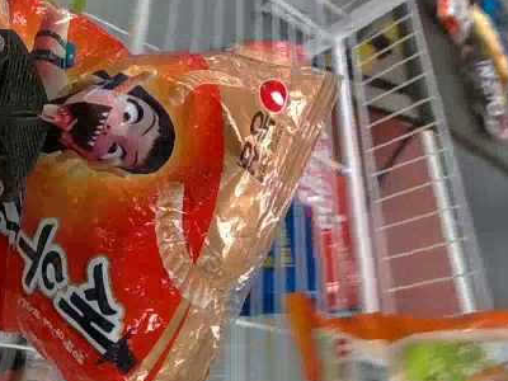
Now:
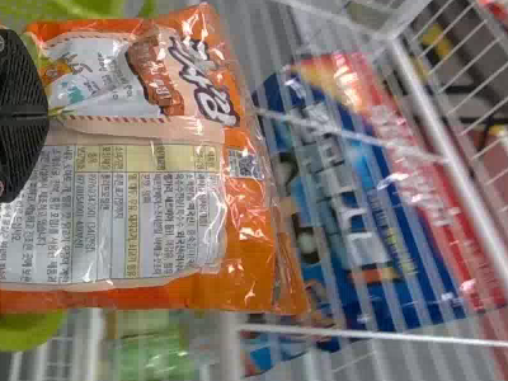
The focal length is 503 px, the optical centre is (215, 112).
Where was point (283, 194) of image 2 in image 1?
hidden
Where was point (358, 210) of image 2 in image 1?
hidden
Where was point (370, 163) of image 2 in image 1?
hidden
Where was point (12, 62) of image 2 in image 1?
on the gripper
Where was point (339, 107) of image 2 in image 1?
hidden
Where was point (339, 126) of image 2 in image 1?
hidden
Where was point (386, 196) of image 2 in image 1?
hidden
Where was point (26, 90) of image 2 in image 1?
on the gripper
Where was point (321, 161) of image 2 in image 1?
hidden
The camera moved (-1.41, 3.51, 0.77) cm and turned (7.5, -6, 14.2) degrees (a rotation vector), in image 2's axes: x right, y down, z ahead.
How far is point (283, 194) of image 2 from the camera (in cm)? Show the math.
Match in image 1: hidden, so can't triangulate
Estimated depth: about 47.2 cm
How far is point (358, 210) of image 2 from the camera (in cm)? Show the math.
Match in image 1: hidden, so can't triangulate
Estimated depth: about 42.2 cm
